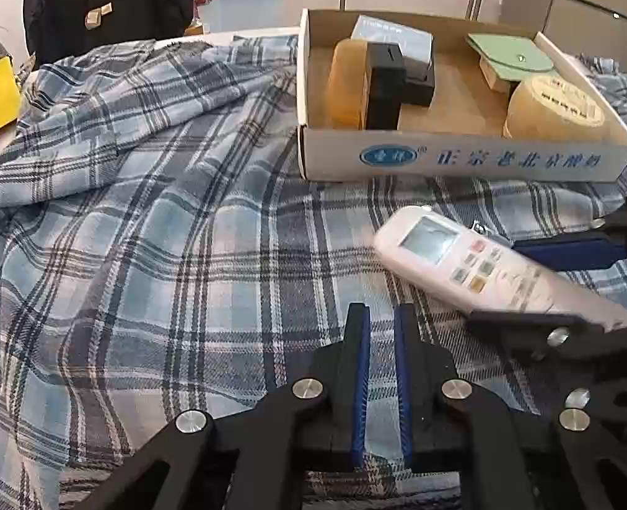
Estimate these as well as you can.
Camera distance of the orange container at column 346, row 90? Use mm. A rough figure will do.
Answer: 233 mm
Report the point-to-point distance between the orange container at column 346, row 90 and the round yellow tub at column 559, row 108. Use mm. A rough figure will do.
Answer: 143 mm
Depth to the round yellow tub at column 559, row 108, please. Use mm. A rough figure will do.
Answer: 193 mm
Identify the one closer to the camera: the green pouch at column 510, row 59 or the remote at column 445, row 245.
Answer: the remote
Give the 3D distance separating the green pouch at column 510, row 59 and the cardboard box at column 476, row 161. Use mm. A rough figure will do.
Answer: 140 mm
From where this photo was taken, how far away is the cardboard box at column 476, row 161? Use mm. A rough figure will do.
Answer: 203 mm
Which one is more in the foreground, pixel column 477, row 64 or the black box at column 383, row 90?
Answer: the black box at column 383, row 90
